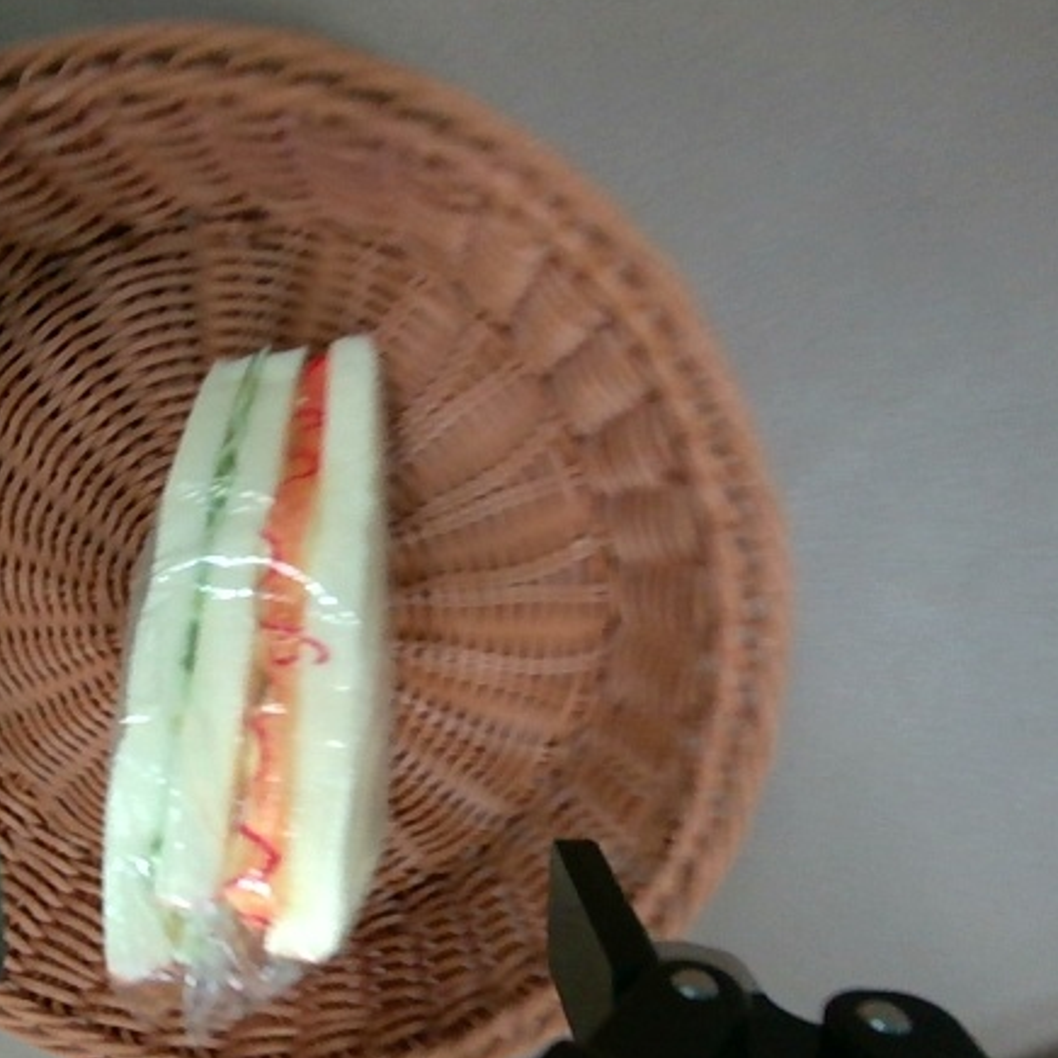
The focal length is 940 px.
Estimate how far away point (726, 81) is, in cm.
24.0
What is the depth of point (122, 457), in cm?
27.7
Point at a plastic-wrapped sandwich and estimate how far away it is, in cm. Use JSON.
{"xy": [256, 666], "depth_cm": 19.3}
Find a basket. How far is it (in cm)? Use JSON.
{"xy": [583, 447], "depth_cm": 25.2}
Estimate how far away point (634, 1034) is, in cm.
9.8
